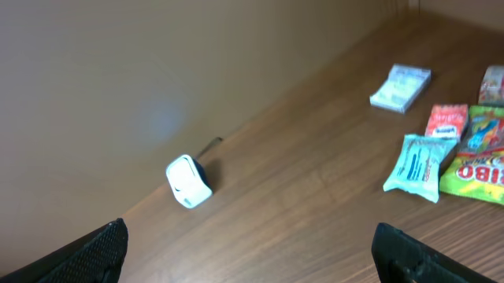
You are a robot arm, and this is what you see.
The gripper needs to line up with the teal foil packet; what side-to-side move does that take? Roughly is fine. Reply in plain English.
The left/right displacement of the teal foil packet relative to the tool tip is 28 cm right.
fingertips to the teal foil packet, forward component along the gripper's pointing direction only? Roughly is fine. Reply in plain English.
In the pointing direction, the distance still to close between the jaws and the teal foil packet is 30 cm.
